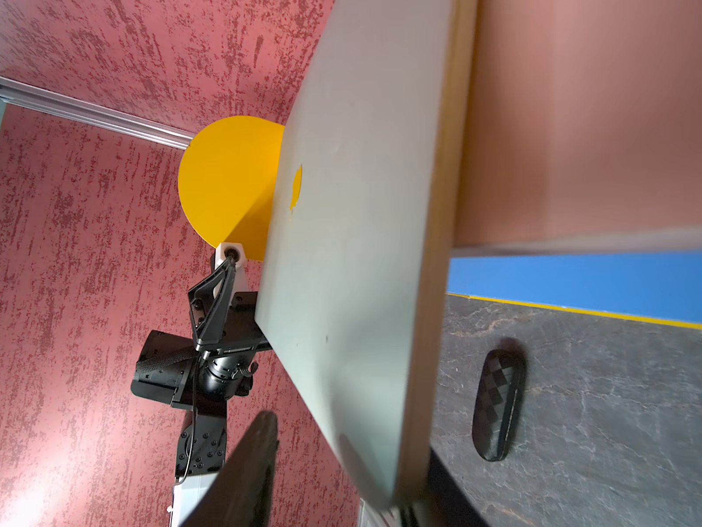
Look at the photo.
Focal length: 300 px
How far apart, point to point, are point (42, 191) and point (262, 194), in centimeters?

54.1

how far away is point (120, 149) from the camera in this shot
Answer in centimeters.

63.1

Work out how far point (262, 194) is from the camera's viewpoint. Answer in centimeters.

43.5

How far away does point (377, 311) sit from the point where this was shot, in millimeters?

77

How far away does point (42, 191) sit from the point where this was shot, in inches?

22.4

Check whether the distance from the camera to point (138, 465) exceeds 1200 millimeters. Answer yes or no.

No.

